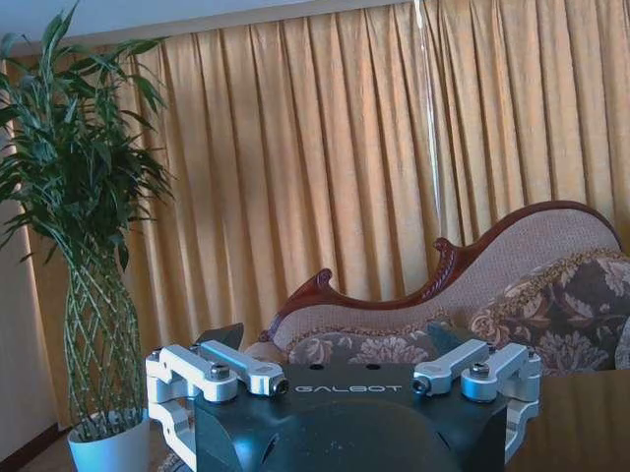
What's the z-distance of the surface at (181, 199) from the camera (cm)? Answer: 237.3 centimetres
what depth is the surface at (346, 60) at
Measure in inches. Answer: 91.1 inches
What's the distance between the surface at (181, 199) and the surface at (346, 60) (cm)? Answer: 130.1 centimetres
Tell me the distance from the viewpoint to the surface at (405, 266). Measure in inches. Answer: 92.5 inches
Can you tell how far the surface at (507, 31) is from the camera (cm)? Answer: 231.1 centimetres
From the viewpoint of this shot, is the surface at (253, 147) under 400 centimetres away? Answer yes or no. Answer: Yes
